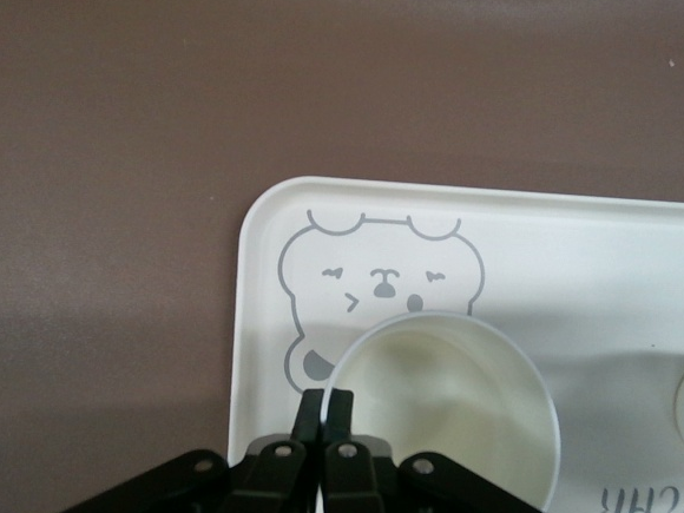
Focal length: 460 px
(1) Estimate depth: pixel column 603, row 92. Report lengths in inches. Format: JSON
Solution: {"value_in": 10.1}
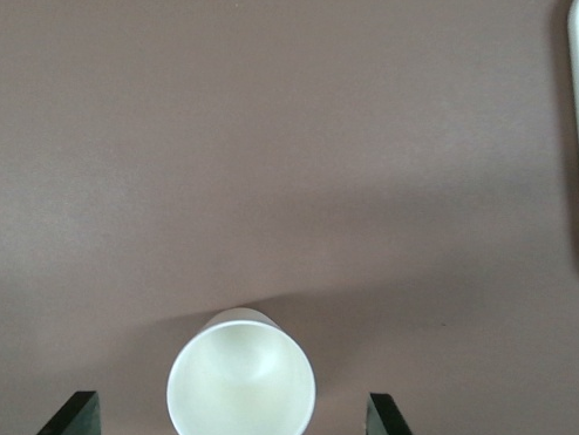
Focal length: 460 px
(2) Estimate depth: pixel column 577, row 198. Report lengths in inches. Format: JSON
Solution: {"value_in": 13.2}
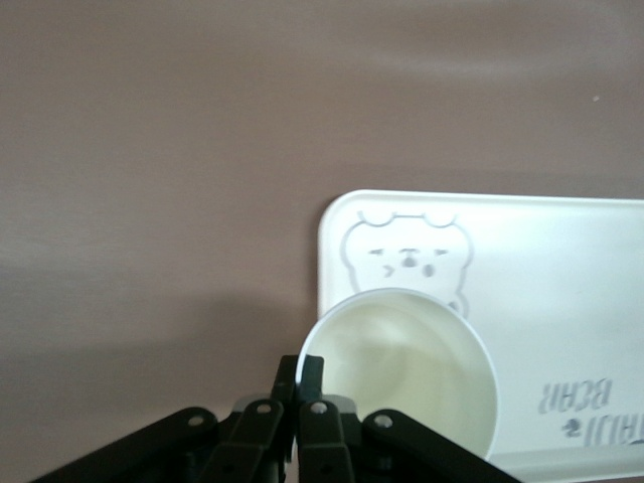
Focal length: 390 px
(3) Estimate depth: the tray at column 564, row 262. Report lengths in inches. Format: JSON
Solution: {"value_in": 12.4}
